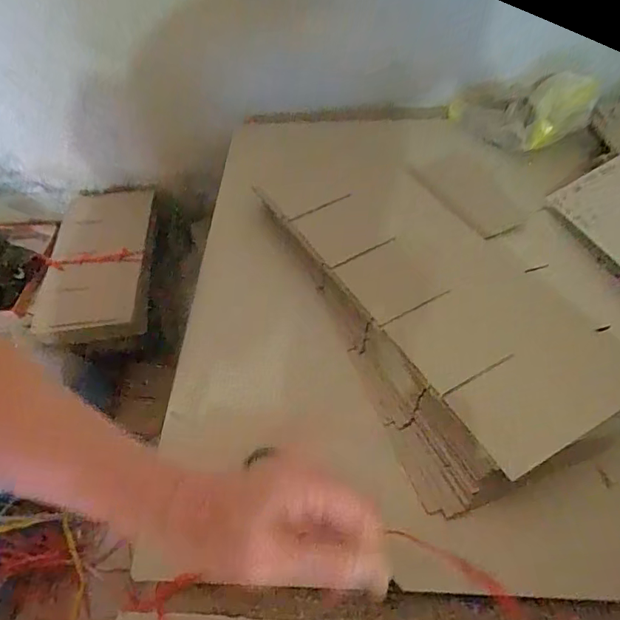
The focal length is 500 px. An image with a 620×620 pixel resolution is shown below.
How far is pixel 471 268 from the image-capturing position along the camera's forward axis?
67.8cm

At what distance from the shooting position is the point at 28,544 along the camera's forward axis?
0.825 m

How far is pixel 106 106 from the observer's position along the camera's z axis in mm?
782

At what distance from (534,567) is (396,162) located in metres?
0.676

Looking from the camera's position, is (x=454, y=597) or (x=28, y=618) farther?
(x=28, y=618)

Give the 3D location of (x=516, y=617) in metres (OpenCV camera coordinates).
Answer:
(0.189, 0.282, 0.451)

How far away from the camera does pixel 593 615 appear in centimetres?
44.8

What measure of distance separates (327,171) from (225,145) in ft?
0.639

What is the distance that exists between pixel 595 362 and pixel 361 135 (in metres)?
0.504

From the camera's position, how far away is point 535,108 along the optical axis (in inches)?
32.67

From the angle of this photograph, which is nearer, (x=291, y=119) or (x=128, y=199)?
(x=291, y=119)

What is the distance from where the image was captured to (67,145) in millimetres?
884

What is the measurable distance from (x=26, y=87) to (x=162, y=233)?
1.012ft

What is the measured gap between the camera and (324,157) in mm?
904

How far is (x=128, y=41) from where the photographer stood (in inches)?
24.47

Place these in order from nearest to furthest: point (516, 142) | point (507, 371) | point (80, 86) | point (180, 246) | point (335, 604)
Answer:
point (335, 604)
point (507, 371)
point (80, 86)
point (516, 142)
point (180, 246)

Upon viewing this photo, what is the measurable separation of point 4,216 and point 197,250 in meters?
0.408

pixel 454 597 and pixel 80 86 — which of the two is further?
pixel 80 86

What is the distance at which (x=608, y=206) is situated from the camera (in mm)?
683

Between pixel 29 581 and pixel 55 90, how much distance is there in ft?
2.604

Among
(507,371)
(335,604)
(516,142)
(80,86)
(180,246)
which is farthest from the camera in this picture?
(180,246)

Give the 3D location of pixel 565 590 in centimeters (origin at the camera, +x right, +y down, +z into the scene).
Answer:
(23.9, 26.2, 46.1)

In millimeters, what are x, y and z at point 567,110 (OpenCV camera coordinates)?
(418, -324, 804)
